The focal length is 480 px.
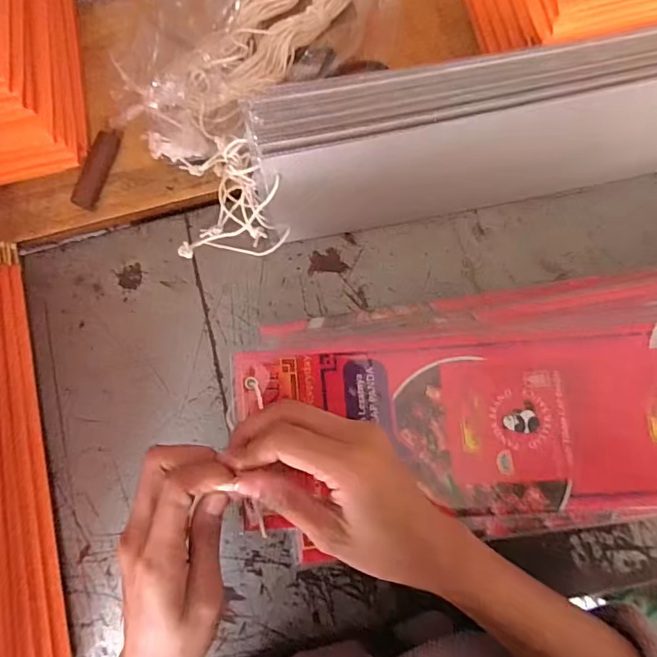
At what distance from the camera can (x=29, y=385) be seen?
363mm

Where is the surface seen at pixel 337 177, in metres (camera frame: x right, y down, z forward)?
(0.006, -0.125, 0.382)

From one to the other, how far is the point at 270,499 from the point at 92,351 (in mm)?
229

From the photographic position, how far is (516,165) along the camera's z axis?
397 millimetres

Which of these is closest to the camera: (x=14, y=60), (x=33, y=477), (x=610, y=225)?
(x=14, y=60)

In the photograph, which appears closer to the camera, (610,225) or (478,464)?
(478,464)

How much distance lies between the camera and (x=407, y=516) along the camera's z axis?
257mm

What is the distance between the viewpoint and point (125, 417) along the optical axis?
385 millimetres

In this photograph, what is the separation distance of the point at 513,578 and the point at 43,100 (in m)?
0.43

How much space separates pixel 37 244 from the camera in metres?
0.38

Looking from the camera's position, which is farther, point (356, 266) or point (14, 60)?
point (356, 266)

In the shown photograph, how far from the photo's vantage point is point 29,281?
0.38 m

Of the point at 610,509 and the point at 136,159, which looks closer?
the point at 610,509

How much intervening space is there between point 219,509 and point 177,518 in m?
0.03

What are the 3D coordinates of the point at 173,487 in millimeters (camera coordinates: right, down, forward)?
(-78, 76, 238)

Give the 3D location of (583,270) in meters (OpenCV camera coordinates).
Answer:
(0.195, -0.049, 0.397)

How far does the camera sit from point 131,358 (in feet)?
1.27

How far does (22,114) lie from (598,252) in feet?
1.47

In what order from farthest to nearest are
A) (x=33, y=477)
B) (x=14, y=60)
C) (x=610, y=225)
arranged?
1. (x=610, y=225)
2. (x=33, y=477)
3. (x=14, y=60)

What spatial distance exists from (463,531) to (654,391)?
0.480 feet

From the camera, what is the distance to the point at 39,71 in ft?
1.03

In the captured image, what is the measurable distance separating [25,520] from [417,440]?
281 mm

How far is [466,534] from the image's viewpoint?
0.29 m
